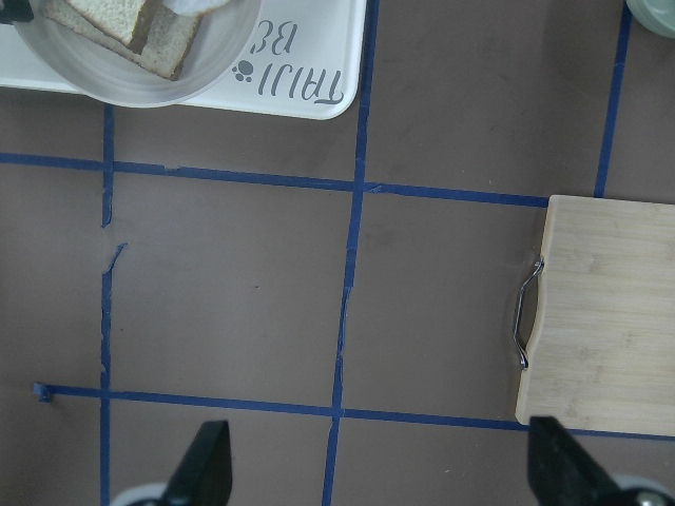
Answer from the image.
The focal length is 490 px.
[INFO] the bread at <172, 34> target offset from the gripper tips: 141mm to the left, 201mm up, 238mm forward
